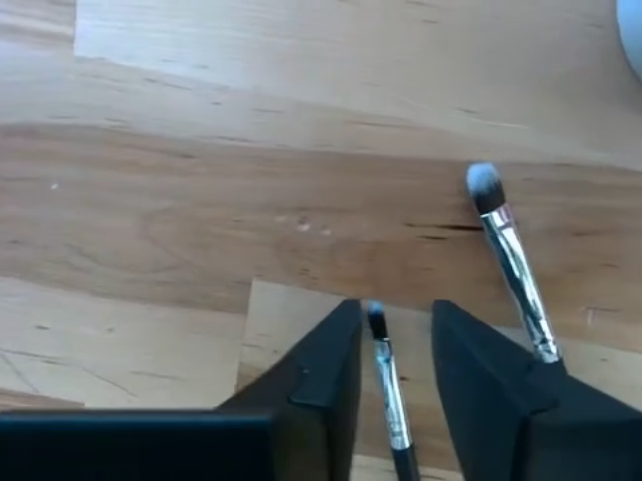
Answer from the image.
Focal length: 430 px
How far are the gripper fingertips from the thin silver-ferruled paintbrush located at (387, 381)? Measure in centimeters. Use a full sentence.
From the fingertips, the distance to the thin silver-ferruled paintbrush located at (387, 381) comes to 1.7 centimeters.
